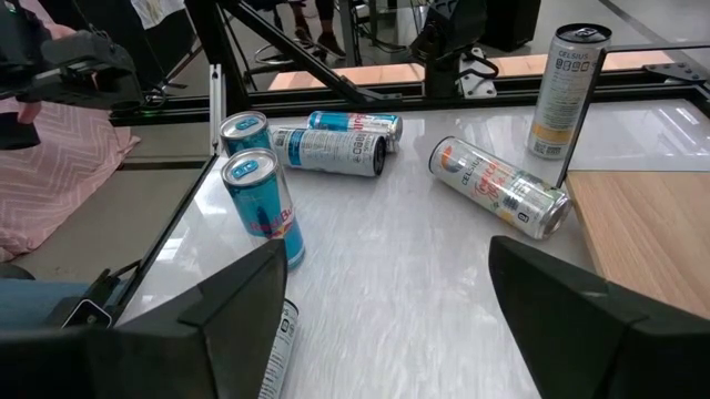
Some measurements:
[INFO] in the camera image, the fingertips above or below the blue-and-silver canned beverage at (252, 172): below
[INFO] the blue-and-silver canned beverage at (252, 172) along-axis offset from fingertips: 20.9 cm
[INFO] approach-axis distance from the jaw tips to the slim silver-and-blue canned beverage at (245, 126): 28.2 cm
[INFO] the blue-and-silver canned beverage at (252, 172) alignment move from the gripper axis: left 10.0 cm / down 3.6 cm
